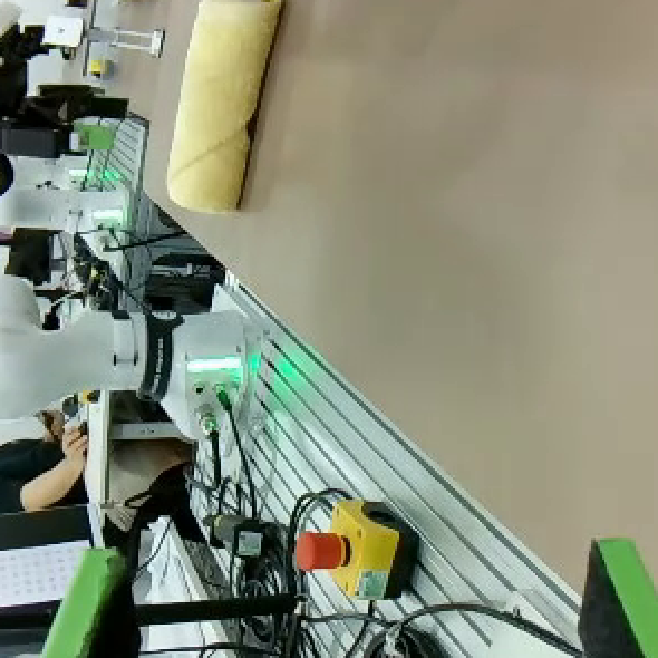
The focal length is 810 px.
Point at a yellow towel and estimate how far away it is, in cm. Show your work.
Pixel: (228, 103)
Edges: (180, 92), (257, 108)
Size in the image = √((257 − 180)² + (108 − 92)²) = 79 px
Physical size ≈ 7.7 cm
Depth = focal length × physical size / size in the image = 810 × 7.7 / 79 = 78.9 cm
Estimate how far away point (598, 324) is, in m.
0.36
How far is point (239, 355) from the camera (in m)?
1.16
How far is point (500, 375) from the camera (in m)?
0.42
